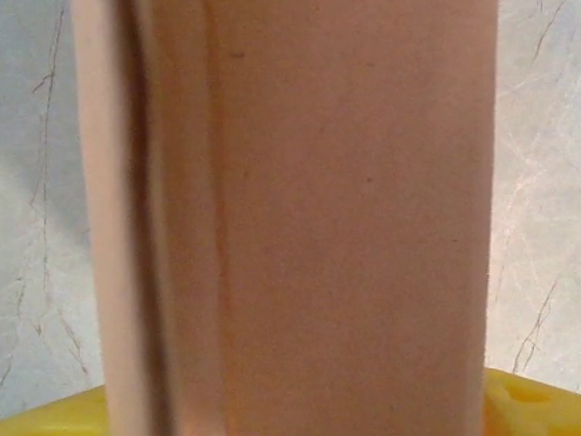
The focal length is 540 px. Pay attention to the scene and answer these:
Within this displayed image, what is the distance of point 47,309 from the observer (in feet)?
0.550

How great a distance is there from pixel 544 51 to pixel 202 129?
0.130m

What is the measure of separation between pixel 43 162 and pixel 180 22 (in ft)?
0.397

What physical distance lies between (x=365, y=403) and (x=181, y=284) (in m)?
0.024

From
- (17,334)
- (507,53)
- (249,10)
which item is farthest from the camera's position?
(17,334)

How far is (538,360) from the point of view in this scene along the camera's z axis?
0.169 m

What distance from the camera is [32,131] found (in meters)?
0.156

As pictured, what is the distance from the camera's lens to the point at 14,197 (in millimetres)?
160

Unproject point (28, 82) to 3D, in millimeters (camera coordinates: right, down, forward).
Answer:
(-73, -38, 152)

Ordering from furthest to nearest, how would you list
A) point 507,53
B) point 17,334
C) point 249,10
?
point 17,334 > point 507,53 > point 249,10

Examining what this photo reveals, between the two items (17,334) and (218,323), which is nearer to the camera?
(218,323)

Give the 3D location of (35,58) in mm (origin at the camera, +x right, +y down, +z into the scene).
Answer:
(-71, -44, 151)

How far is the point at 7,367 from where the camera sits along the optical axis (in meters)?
0.172

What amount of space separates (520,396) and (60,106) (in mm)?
137

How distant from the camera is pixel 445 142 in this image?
55 mm

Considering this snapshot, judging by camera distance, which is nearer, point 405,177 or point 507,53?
point 405,177

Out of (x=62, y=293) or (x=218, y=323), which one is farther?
(x=62, y=293)

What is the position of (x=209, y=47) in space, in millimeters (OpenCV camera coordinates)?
(-8, -17, 53)

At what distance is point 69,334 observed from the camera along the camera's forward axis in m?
0.169

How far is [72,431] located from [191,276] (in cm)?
3.3

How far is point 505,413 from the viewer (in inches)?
2.86

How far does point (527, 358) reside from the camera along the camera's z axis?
0.169 m

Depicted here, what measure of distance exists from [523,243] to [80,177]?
0.132 meters
